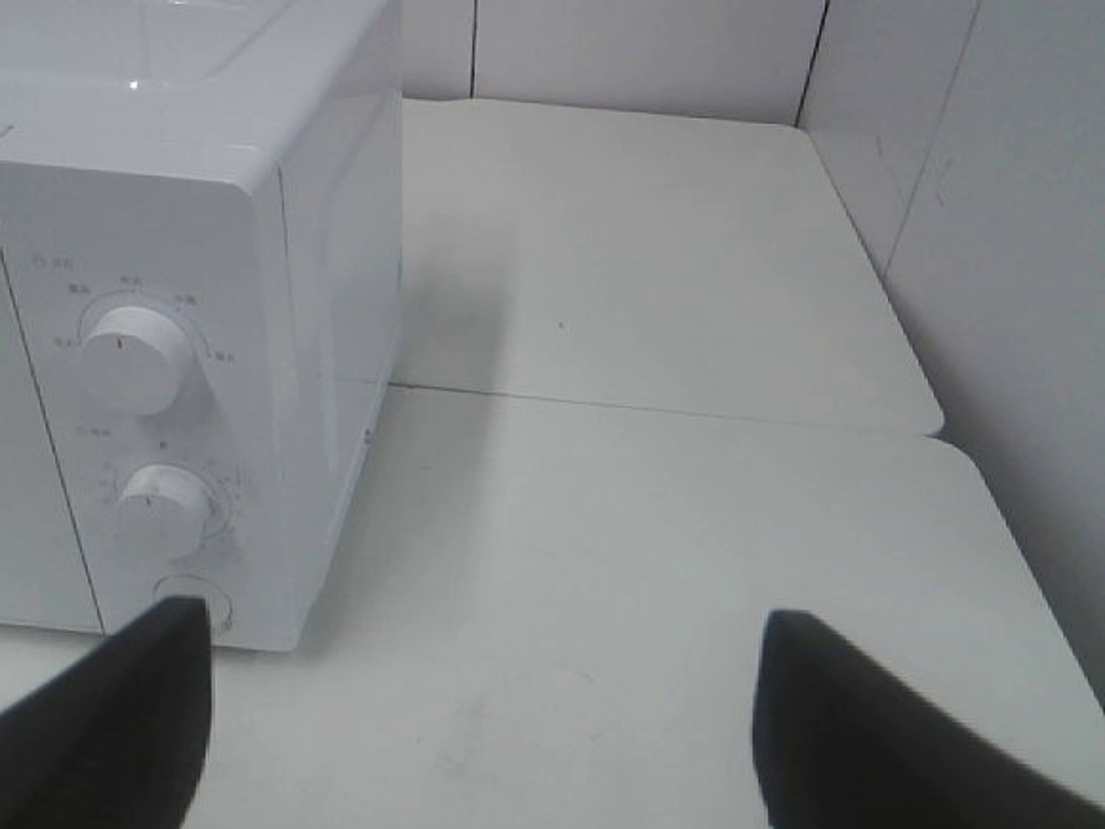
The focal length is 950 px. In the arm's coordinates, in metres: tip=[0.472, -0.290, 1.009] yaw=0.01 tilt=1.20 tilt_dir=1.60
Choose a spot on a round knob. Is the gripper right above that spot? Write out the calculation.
Round knob: pixel (138, 357)
Where the gripper would land: below the picture
Offset right in the picture ≈ -0.125 m
Offset up in the picture ≈ 0.197 m
Picture right, in the arm's axes = (cos(yaw), sin(yaw)) = (cos(0.01), sin(0.01)) = (1.000, 0.010)
Picture up, in the arm's axes = (-sin(yaw), cos(yaw)) = (-0.010, 1.000)
Move = offset right * picture right + offset up * picture up = -0.125 * (1.000, 0.010) + 0.197 * (-0.010, 1.000) = (-0.127, 0.196) m
New position = tip + move = (0.472, -0.290) + (-0.127, 0.196) = (0.345, -0.094) m
Distance to move = sqrt((-0.127)^2 + 0.196^2) = 0.234 m
Lined up (within 0.02 m)? 0.234 >= 0.02, so no
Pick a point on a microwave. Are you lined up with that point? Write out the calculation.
Microwave: pixel (145, 191)
Where the gripper would land: below the picture
Offset right in the picture ≈ -0.113 m
Offset up in the picture ≈ 0.217 m
Picture right, in the arm's axes = (cos(yaw), sin(yaw)) = (cos(0.01), sin(0.01)) = (1.000, 0.010)
Picture up, in the arm's axes = (-sin(yaw), cos(yaw)) = (-0.010, 1.000)
Move = offset right * picture right + offset up * picture up = -0.113 * (1.000, 0.010) + 0.217 * (-0.010, 1.000) = (-0.115, 0.216) m
New position = tip + move = (0.472, -0.290) + (-0.115, 0.216) = (0.357, -0.074) m
Distance to move = sqrt((-0.115)^2 + 0.216^2) = 0.245 m
Lined up (within 0.02 m)? 0.245 >= 0.02, so no
